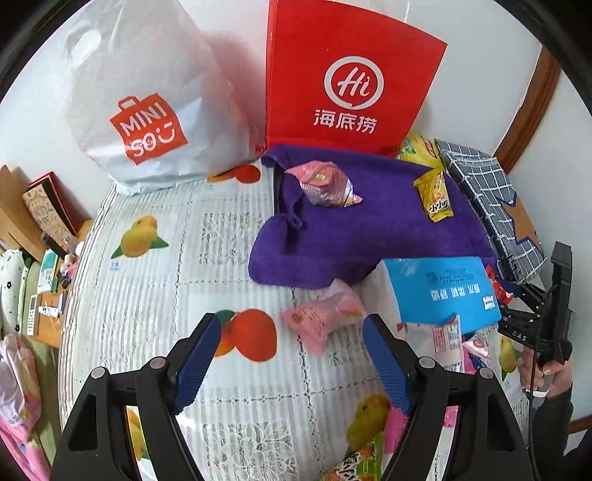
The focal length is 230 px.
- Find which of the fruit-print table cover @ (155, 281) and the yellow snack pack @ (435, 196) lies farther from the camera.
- Looks like the yellow snack pack.
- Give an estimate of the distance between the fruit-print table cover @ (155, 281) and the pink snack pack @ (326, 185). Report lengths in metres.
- Somewhere around 0.218 metres.
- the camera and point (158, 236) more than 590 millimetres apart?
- No.
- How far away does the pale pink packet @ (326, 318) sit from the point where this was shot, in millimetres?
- I'd estimate 192 millimetres.
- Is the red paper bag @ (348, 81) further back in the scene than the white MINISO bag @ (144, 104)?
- Yes.
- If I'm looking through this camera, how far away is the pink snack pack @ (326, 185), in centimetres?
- Depth: 24.2 centimetres.
